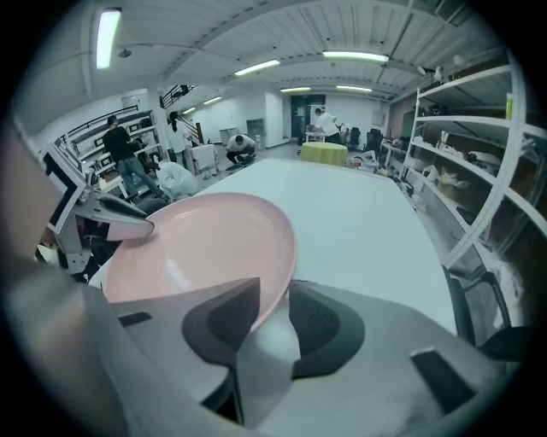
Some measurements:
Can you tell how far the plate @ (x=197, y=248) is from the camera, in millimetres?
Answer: 175 millimetres
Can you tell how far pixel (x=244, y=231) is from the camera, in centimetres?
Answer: 19.0 centimetres
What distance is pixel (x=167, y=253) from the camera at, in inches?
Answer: 6.3 inches
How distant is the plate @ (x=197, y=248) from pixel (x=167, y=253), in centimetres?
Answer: 5.2 centimetres
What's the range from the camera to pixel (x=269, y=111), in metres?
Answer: 4.645 metres
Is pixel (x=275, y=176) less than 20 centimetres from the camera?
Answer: nope
